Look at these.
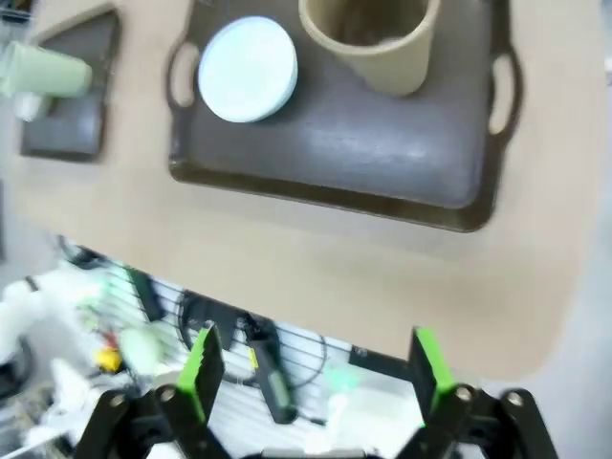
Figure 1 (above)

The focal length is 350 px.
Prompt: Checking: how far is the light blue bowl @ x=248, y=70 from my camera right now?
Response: about 32.6 cm

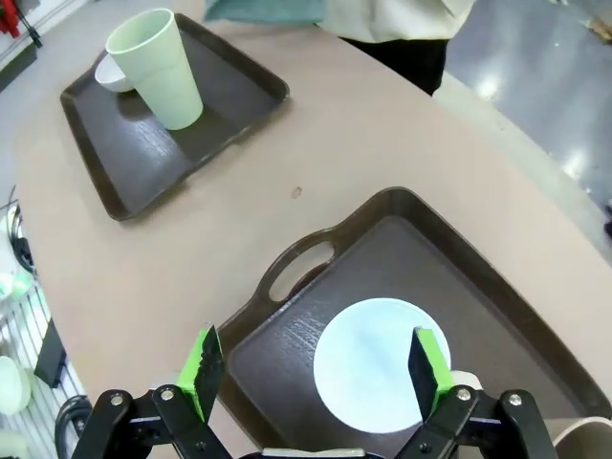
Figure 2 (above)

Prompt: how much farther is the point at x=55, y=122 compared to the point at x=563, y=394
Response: about 21.7 cm

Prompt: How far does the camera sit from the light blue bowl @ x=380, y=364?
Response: about 26.7 cm

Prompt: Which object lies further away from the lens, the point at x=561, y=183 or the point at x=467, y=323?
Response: the point at x=561, y=183

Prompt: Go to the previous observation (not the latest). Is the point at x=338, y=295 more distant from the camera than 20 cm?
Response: yes

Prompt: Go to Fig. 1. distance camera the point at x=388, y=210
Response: about 33.9 cm

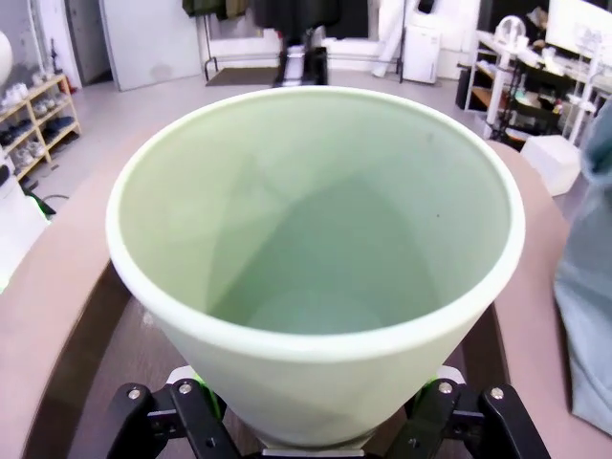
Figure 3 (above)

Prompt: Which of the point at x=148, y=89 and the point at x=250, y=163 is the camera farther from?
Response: the point at x=148, y=89

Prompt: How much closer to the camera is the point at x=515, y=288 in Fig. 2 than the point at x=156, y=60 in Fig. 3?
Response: 290.4 cm

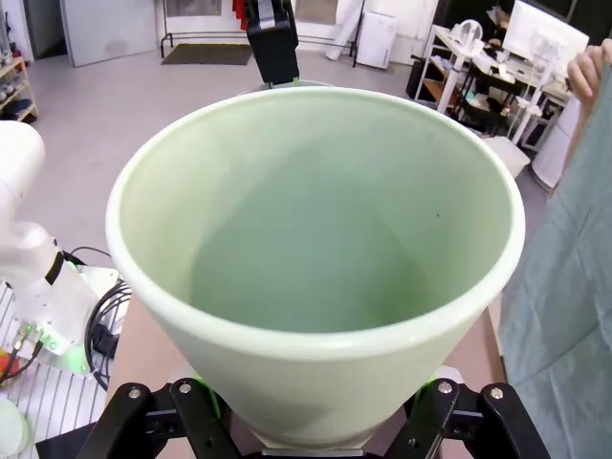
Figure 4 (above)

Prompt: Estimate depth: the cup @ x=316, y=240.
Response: about 13.7 cm

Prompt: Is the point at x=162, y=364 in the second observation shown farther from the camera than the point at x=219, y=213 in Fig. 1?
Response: no

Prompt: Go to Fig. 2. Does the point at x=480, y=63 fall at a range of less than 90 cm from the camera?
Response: no

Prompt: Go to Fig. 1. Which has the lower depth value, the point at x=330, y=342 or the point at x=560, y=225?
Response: the point at x=560, y=225

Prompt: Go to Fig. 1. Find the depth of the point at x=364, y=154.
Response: about 35.3 cm

